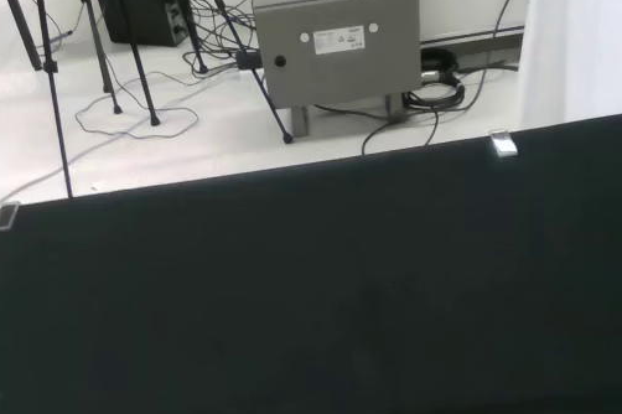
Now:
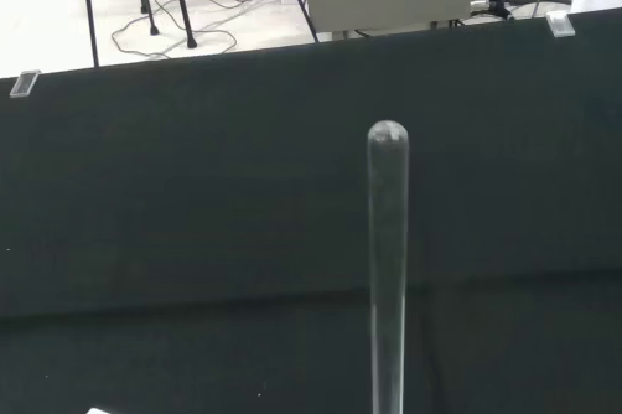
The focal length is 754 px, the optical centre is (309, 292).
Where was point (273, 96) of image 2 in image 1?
[244, 224]
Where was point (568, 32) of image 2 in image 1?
[510, 151]
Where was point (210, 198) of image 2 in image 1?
[191, 334]
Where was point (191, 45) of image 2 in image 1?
[154, 123]
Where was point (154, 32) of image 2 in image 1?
[117, 111]
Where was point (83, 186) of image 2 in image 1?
[70, 325]
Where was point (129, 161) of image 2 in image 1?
[112, 297]
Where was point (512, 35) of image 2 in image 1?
[457, 159]
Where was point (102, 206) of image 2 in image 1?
[89, 346]
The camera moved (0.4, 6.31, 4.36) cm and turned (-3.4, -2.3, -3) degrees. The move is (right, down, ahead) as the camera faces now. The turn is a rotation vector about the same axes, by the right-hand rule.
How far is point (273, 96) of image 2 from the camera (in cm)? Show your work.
Same point in image 1: (244, 224)
Lens distortion: small
Corrected for the turn = (244, 224) rotated by (3.4, 2.3, 3) degrees = (279, 176)
Disparity in y = 176 - 96 = 80 px
Pixels from centre = 176 - 292 = -116 px
Depth = (focal length * move down - pixels from centre * move ahead) / disparity = (754 * 6.31 - (-116) * 4.36) / 80 = (4757.74 - (-505.76)) / 80 = 5263.5 / 80 = 65.8 cm
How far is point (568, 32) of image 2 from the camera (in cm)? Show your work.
Same point in image 1: (510, 151)
Lens distortion: small
Corrected for the turn = (510, 151) rotated by (3.4, 2.3, 3) degrees = (554, 114)
Disparity in y = 114 - 32 = 82 px
Pixels from centre = 114 - 292 = -178 px
Depth = (focal length * move down - pixels from centre * move ahead) / disparity = (754 * 6.31 - (-178) * 4.36) / 82 = (4757.74 - (-776.08)) / 82 = 5533.82 / 82 = 67.5 cm
